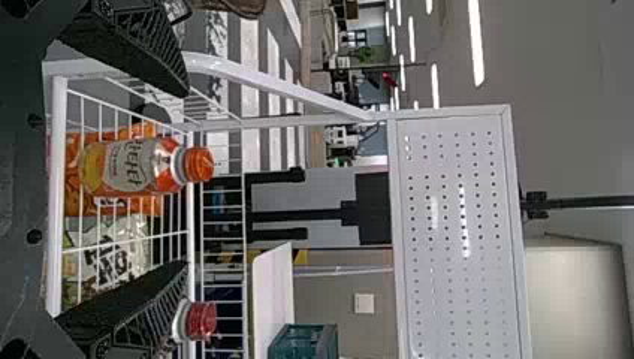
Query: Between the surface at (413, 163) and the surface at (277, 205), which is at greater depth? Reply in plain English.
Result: My answer is the surface at (277, 205).
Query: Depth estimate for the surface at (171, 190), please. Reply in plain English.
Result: Estimated at 0.35 m.
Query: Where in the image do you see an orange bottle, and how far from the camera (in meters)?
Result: (129, 165), 0.32 m
